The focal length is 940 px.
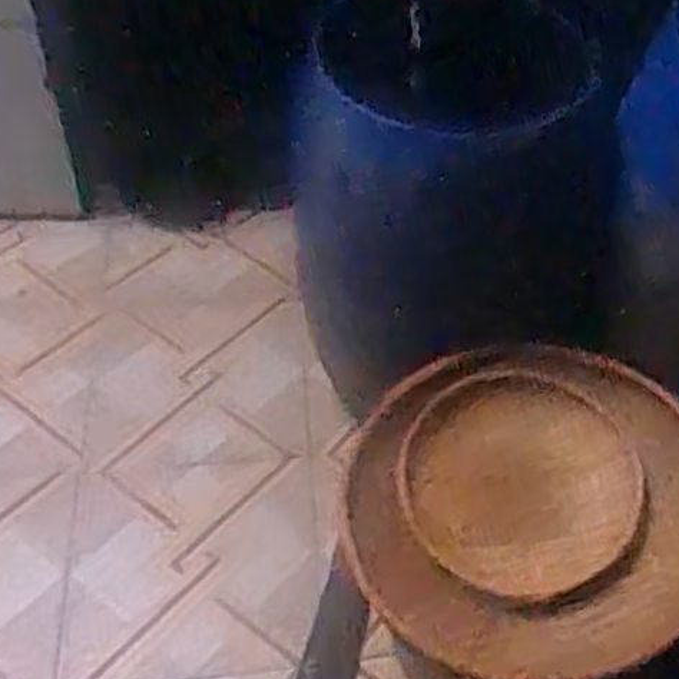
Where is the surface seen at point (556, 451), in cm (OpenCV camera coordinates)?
(34.0, 17.4, 142.2)

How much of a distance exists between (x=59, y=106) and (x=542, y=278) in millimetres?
983

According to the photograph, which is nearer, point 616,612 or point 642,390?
point 616,612

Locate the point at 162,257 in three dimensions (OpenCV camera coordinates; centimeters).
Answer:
(-35.5, -17.4, 203.8)

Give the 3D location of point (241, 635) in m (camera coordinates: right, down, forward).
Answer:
(-0.144, 0.463, 1.521)

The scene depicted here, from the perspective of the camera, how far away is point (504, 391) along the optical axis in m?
1.458

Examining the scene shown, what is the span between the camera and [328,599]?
1.505 m

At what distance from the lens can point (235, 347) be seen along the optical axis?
194.3 cm

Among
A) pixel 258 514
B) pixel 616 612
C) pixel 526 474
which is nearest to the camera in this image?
pixel 616 612

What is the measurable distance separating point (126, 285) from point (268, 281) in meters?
0.280

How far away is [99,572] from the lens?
1605mm

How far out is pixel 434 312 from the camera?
1997 mm

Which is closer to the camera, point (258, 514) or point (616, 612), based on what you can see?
point (616, 612)

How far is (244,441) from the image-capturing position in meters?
1.793

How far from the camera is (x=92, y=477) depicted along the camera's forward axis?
67.93 inches

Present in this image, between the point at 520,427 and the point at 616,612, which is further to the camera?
the point at 520,427

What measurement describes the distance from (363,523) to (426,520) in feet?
0.367

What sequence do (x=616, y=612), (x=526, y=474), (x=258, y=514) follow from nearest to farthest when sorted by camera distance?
(x=616, y=612), (x=526, y=474), (x=258, y=514)

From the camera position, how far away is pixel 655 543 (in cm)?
128.7

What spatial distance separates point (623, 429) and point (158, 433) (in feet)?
2.823

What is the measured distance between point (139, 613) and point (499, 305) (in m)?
0.926

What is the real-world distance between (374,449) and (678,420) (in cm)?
47.8

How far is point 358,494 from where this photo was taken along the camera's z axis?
1.501 meters
